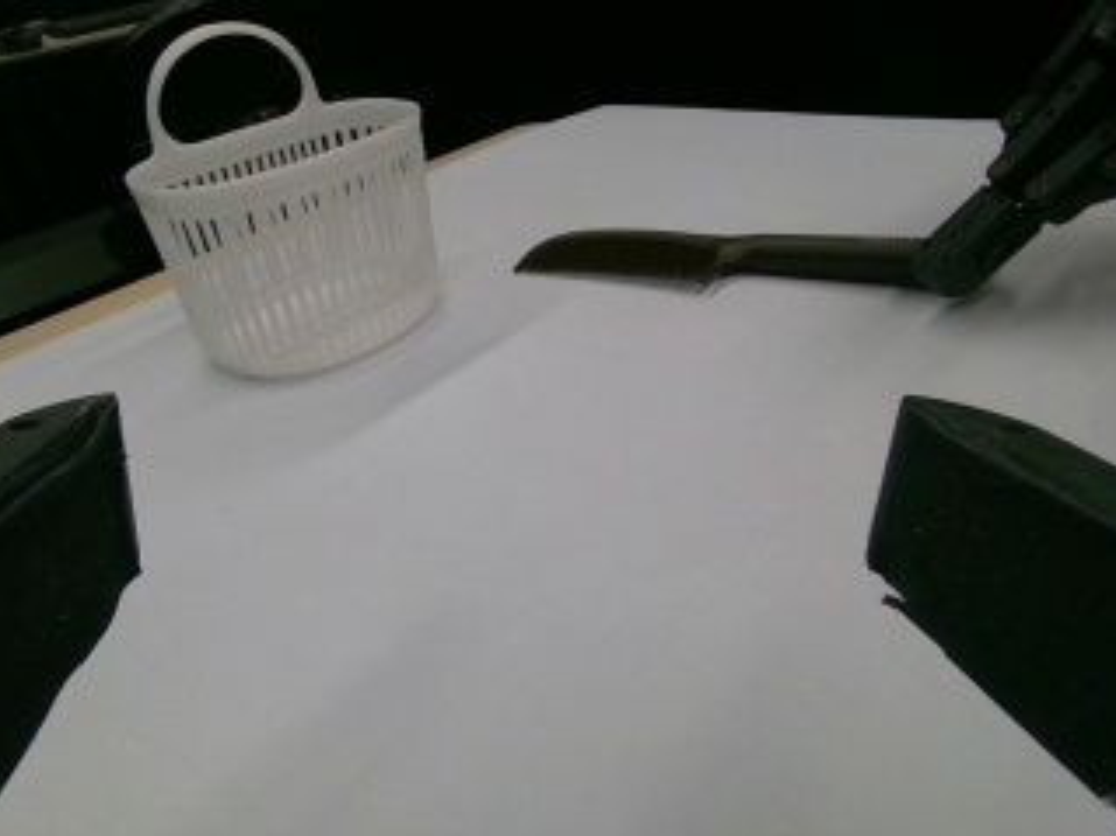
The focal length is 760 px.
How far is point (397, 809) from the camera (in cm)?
17.5
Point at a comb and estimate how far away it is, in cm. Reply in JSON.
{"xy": [687, 260], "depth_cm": 38.3}
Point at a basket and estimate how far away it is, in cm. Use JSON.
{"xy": [292, 246], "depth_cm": 31.9}
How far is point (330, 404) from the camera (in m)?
0.331
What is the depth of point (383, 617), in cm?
22.5
